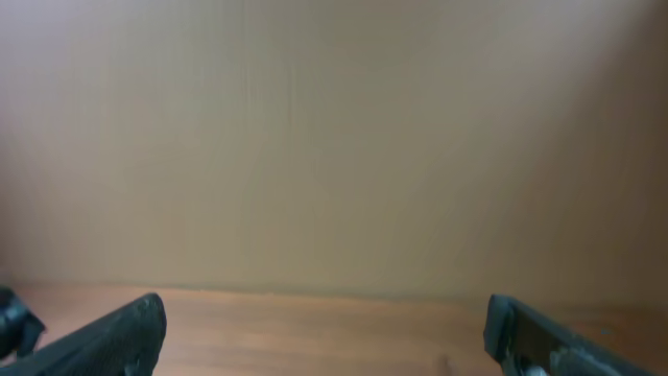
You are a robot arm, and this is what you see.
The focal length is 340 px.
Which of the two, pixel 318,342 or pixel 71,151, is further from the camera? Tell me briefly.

That would be pixel 71,151.

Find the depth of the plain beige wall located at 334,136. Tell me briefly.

The camera is 68.5 cm from the plain beige wall located at 334,136.

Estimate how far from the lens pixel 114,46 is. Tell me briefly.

It's 70.9 cm away.

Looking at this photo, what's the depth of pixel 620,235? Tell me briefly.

I'd say 64.3 cm.

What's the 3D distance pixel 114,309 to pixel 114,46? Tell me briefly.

Best guess: 57.5 cm.

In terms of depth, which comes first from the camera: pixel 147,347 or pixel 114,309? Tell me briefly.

Pretty sure it's pixel 147,347.

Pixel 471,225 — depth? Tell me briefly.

Depth: 68.6 cm.

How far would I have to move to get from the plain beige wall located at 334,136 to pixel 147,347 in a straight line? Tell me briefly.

About 62.0 cm.

